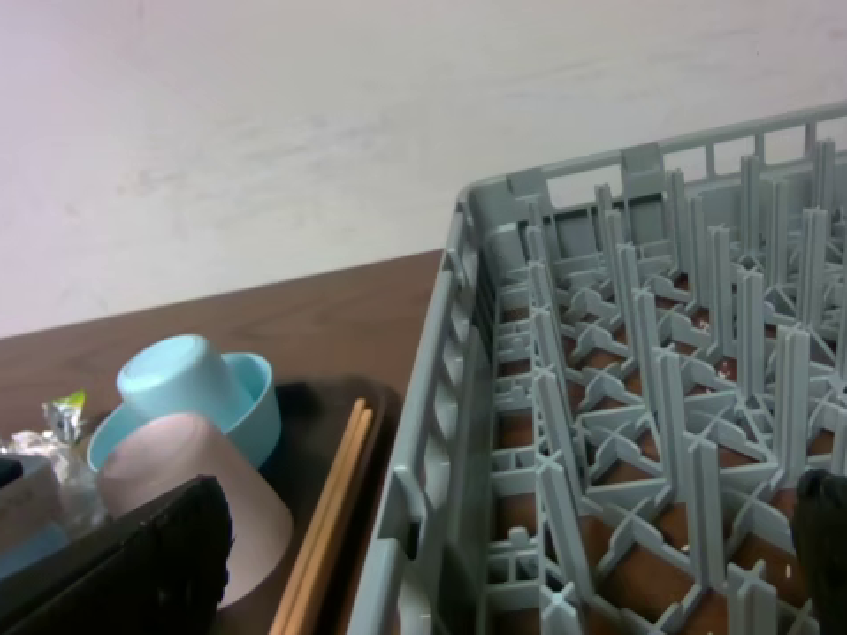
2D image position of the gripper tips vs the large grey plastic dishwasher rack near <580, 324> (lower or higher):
lower
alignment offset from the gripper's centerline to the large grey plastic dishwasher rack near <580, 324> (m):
right 0.058, down 0.109
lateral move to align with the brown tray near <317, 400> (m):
left 0.140
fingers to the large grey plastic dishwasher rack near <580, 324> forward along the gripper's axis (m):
0.309
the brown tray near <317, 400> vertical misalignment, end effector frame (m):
down 0.169
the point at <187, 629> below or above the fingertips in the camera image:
below
